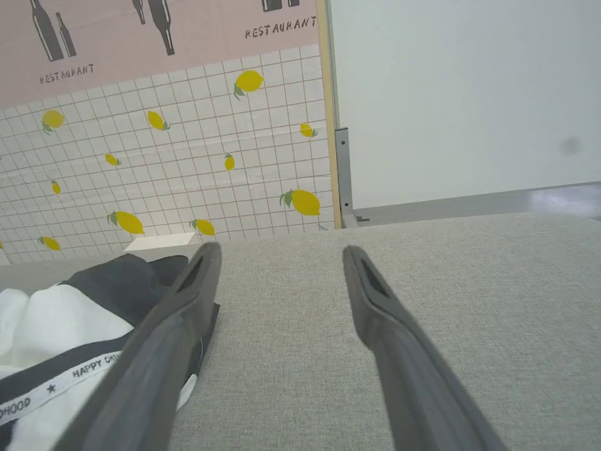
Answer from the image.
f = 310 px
Operator: Any idea how far pixel (103, 227) is from pixel (114, 233) (metres)?
Robot: 0.042 metres
Operator: What distance is there between pixel (158, 227) and pixel (309, 214) (metres)?
Robot: 0.499 metres
Operator: Calculate the distance from pixel (544, 111) to pixel (64, 364). (in metres)
Robot: 1.265 metres
Operator: Depth of pixel (544, 111) from the viewer (metres)?
Robot: 0.978 metres
Operator: I need the depth offset of pixel (309, 214) relative to pixel (64, 364), please. (in metres)
Robot: 0.785 metres
Operator: quick check: pixel (114, 141) or pixel (103, 227) closer to cam?
Robot: pixel (114, 141)
Operator: Please tell me the depth of pixel (158, 227) as seen from the camera. (in metres)
Robot: 0.983 metres
